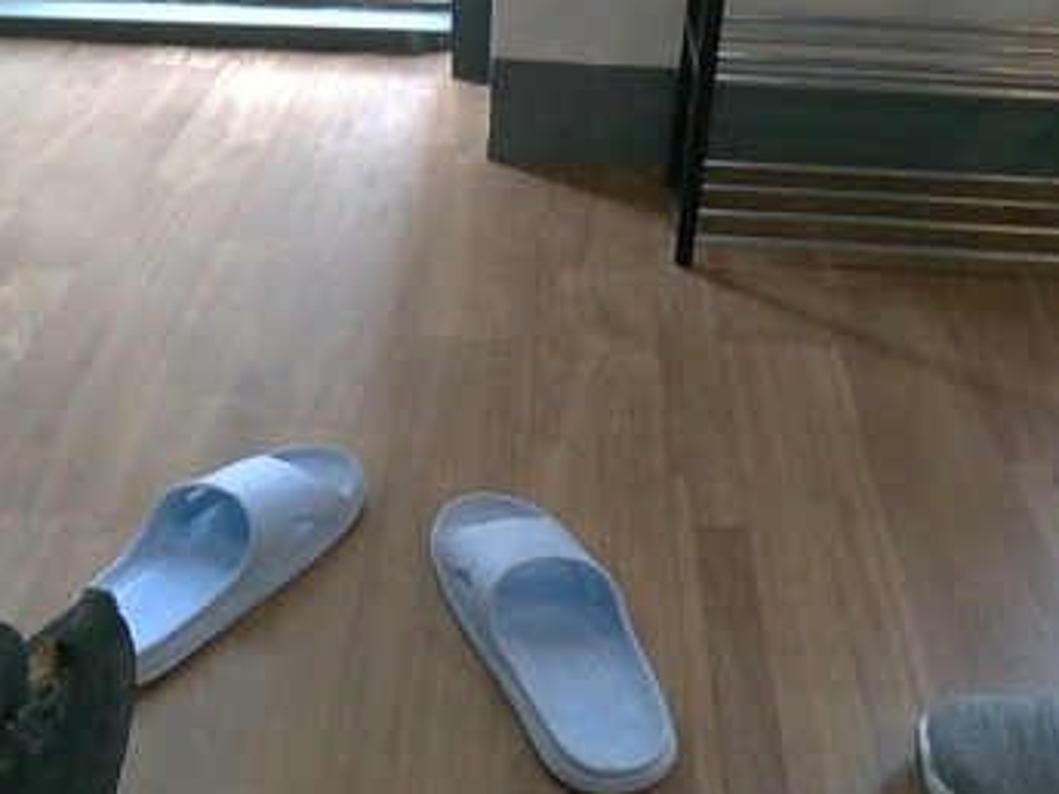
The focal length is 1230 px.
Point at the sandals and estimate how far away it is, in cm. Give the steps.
Location: (549, 641)
Edge pixels: (497, 676), (624, 600)
Size in pixels = sqrt((624 - 497)^2 + (676 - 600)^2) = 148 px
Physical size: about 9.1 cm
Depth = focal length * physical size / size in pixels = 1230 * 9.1 / 148 = 75.6 cm
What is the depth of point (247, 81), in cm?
160.8
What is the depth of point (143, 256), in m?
1.185
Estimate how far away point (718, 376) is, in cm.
100.7
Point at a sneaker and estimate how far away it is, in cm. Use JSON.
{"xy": [1042, 780], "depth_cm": 64.4}
